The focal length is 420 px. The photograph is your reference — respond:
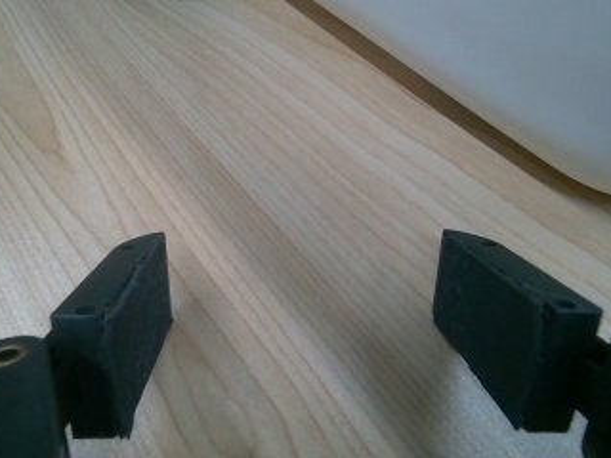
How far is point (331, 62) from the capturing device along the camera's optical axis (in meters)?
0.15

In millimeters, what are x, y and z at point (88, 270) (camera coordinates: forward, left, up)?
(106, 58, -11)

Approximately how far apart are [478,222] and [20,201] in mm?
134

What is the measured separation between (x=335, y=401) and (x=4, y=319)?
84 millimetres

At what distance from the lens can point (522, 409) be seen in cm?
7.1

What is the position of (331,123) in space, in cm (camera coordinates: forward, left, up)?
(13.9, -0.8, 3.5)

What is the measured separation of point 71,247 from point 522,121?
0.430 ft

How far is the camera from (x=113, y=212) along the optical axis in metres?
0.12

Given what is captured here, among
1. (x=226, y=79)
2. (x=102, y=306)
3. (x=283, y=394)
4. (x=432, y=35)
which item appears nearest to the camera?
(x=102, y=306)

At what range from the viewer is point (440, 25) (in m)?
0.12

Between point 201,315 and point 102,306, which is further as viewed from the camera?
point 201,315

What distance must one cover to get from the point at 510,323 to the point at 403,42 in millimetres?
99

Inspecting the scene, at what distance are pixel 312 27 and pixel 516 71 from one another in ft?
0.27

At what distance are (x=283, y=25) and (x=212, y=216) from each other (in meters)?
0.09

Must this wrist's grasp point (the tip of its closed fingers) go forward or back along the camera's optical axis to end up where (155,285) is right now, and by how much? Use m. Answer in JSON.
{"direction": "back", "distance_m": 0.034}

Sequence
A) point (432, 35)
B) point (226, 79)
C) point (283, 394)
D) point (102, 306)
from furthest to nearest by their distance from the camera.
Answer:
1. point (226, 79)
2. point (432, 35)
3. point (283, 394)
4. point (102, 306)

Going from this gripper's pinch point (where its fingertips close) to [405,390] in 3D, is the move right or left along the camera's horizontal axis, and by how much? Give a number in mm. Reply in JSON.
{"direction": "right", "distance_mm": 24}

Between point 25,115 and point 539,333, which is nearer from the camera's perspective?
point 539,333

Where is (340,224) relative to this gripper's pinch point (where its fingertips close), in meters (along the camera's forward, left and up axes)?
(0.007, -0.011, 0.008)

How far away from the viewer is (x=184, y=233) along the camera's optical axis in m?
0.11

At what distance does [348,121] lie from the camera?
0.461ft

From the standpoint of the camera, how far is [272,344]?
10.1cm

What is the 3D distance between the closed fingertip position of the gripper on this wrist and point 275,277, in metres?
0.01

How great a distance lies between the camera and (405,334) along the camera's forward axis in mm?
105

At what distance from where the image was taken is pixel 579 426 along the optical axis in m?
0.08

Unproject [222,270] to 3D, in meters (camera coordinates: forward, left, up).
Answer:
(0.110, 0.022, -0.011)

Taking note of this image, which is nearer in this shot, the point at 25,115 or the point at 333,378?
the point at 333,378
